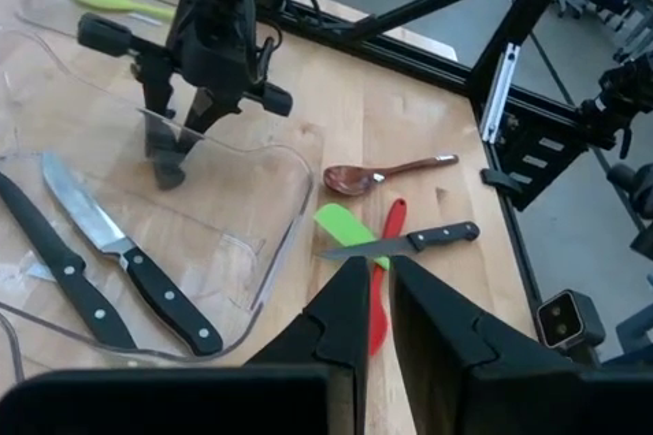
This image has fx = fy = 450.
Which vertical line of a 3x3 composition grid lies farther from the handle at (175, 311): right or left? Right.
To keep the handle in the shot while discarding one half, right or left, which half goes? Right.
